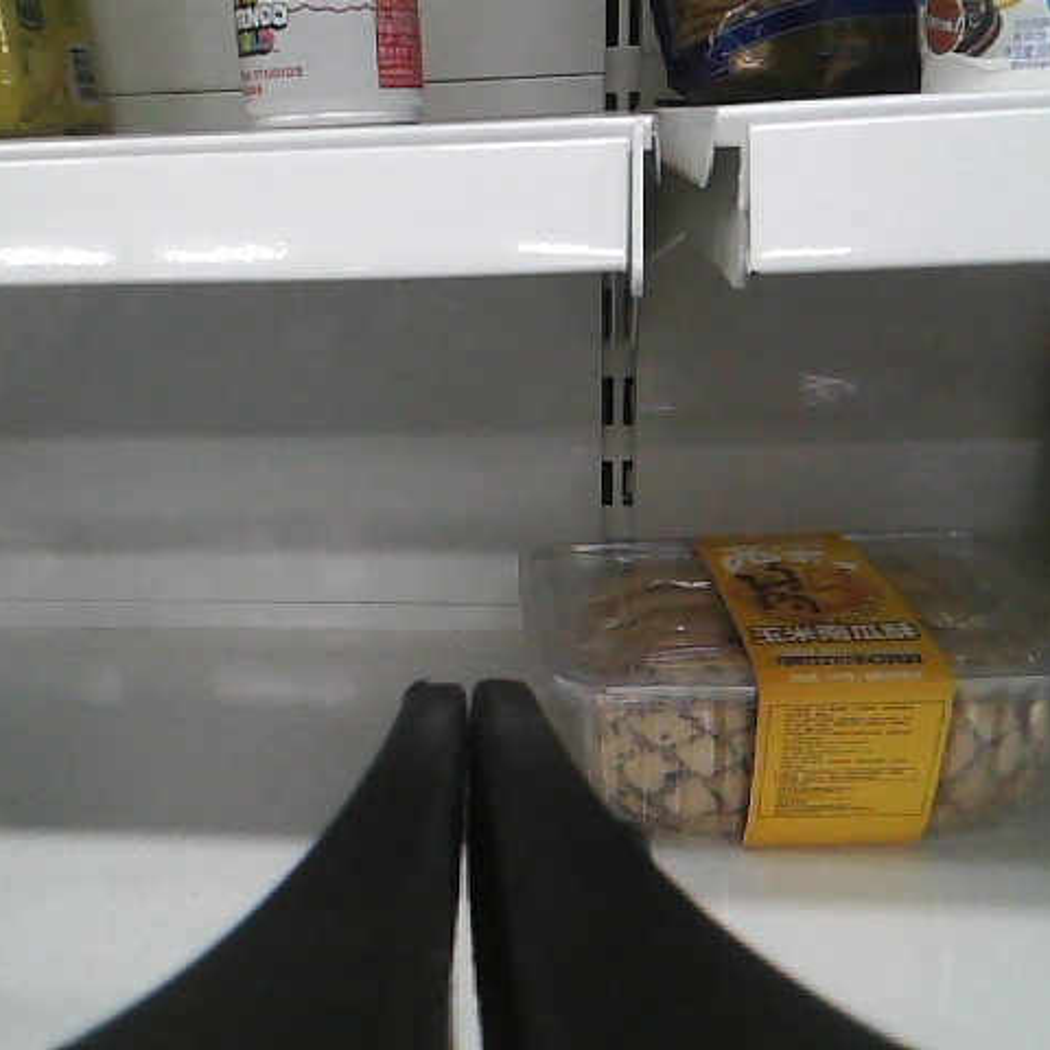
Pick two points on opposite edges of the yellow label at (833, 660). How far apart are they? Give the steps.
Physical span ~ 14.7 cm
Edge pixels: (814, 535), (862, 840)
Apparent span = sqrt((862 - 814)**2 + (840 - 535)**2) = 309 px
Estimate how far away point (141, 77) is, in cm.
57.9
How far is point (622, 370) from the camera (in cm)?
60.4
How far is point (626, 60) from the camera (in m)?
0.552
